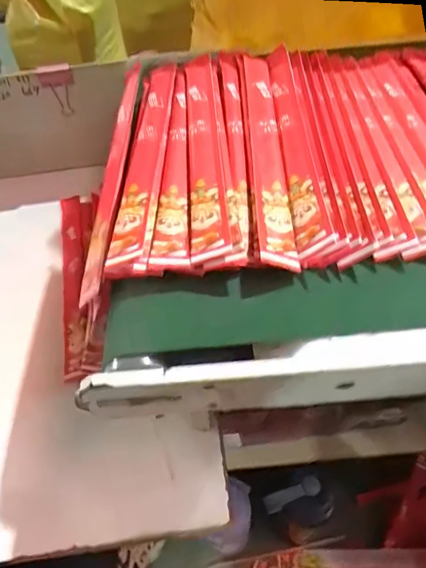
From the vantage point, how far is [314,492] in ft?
1.857

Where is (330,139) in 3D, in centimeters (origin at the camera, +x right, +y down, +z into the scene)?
(9.8, -12.1, 35.0)

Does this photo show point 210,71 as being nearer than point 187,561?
Yes

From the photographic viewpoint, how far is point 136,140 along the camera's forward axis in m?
0.374

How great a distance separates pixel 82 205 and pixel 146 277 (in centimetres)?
36.8

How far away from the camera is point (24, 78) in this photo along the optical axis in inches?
22.66

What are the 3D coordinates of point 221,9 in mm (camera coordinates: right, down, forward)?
(9, -292, 445)

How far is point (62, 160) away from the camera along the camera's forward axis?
656mm

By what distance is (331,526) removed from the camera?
2.495 ft

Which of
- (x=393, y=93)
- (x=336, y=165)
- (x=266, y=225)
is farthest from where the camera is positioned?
(x=393, y=93)

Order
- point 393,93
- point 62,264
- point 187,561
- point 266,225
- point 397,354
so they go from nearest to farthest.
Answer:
point 397,354
point 266,225
point 393,93
point 62,264
point 187,561

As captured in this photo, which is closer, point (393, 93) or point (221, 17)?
point (393, 93)

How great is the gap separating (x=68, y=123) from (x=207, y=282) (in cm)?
49.0

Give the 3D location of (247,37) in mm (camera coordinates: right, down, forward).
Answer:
(43, -307, 521)

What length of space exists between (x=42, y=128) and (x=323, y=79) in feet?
1.405

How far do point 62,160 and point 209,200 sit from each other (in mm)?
435

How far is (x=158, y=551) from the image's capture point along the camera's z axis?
71.7cm

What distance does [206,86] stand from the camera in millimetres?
415

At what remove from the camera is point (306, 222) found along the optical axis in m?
0.298

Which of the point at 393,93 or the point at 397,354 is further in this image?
the point at 393,93

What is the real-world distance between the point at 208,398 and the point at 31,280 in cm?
35.4

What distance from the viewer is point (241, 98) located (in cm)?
38.9

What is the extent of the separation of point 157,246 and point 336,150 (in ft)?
0.558
